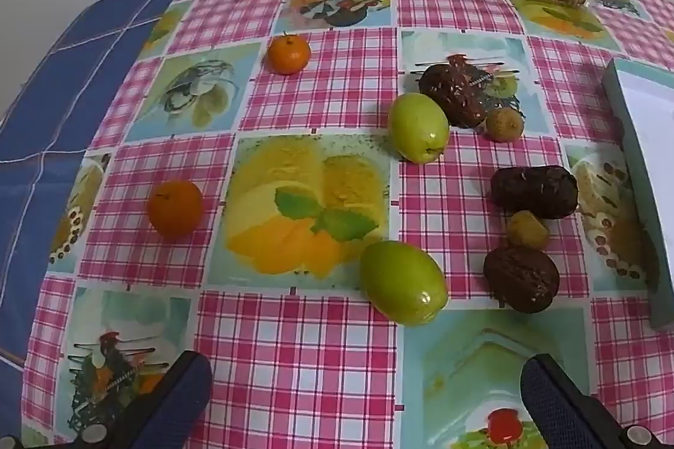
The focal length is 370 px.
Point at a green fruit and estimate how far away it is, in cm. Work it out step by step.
Pixel: (402, 281)
Opposite edges: (365, 248), (437, 313)
Apparent size = sqrt((437 - 365)**2 + (313 - 248)**2) = 97 px
Real size ~ 5.0 cm
Distance from the camera = focal length * real size / apparent size = 370 * 5.0 / 97 = 19.1 cm
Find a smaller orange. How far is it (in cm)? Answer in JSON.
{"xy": [173, 207], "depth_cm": 21.0}
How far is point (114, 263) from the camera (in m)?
0.229
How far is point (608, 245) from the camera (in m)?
0.212
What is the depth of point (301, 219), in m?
0.232
